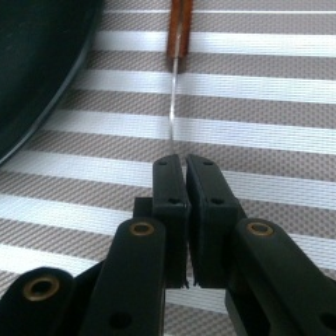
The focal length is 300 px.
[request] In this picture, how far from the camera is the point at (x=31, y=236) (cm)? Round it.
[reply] 13 cm.
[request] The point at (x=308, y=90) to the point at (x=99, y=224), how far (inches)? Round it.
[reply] 4 in.
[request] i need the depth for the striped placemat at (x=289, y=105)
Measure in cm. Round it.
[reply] 13 cm.
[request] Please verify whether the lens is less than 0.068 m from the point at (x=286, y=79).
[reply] No.
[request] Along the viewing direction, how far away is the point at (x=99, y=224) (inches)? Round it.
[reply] 5 in.
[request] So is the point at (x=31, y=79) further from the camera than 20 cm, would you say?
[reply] No.
